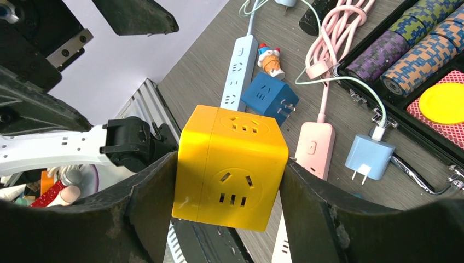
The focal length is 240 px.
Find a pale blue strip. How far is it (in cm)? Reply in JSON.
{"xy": [236, 66], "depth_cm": 47.0}
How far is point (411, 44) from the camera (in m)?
0.293
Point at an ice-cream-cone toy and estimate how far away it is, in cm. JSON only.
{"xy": [271, 59], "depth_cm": 41.8}
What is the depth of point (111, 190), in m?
0.086
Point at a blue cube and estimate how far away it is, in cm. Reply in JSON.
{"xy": [270, 98], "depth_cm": 35.7}
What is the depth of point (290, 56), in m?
0.438
